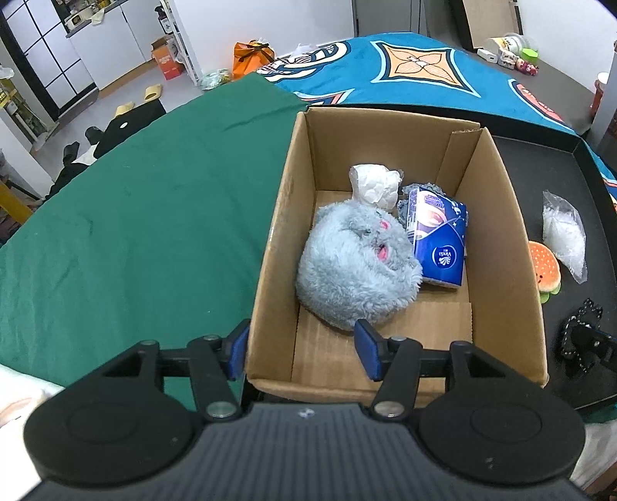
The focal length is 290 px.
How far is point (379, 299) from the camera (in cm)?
15.1
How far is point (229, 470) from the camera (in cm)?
4.0
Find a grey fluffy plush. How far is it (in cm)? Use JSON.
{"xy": [355, 270], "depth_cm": 15.3}
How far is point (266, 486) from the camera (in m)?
0.038
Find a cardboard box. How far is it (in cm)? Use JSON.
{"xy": [512, 246], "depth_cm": 13.6}
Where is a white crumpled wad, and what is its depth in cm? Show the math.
Pixel: (373, 182)
Edge pixels: (349, 179), (397, 192)
Size in pixels = sqrt((397 - 349)^2 + (192 - 179)^2) = 50 px
True size: about 4.0 cm
Depth = focal length * true size / size in pixels = 290 * 4.0 / 50 = 23.2 cm
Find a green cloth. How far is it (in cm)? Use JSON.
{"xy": [135, 200], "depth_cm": 33.2}
